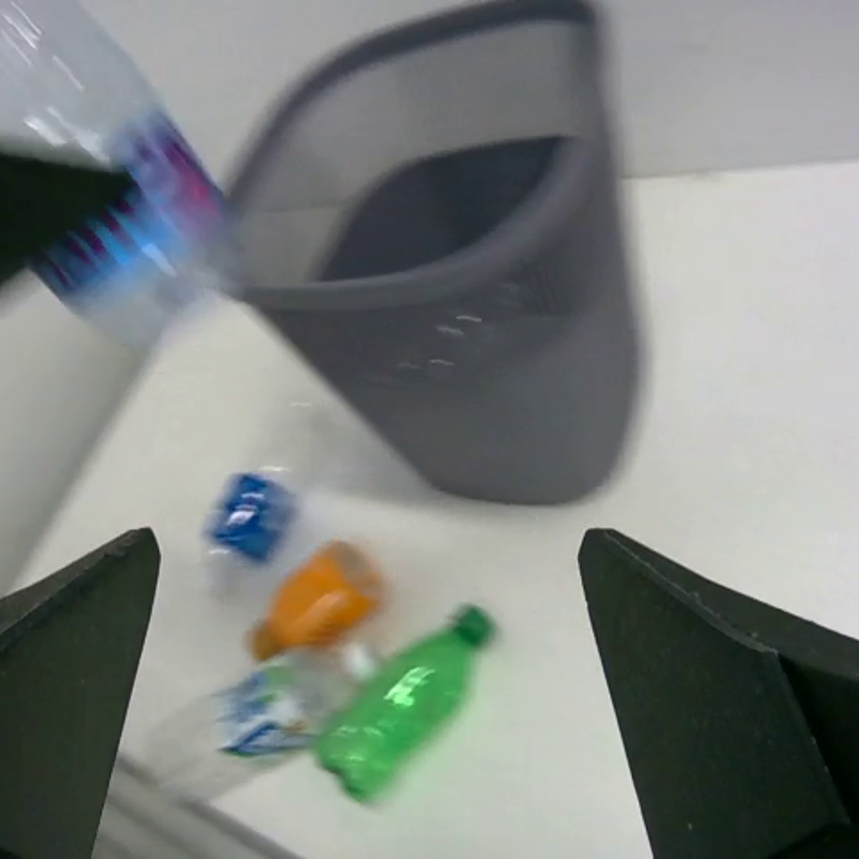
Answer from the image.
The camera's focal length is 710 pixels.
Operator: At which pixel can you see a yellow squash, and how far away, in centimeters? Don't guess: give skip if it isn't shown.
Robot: skip
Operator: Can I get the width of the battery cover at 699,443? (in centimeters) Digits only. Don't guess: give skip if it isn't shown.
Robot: skip
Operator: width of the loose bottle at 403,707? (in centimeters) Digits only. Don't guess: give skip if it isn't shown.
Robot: 5.8
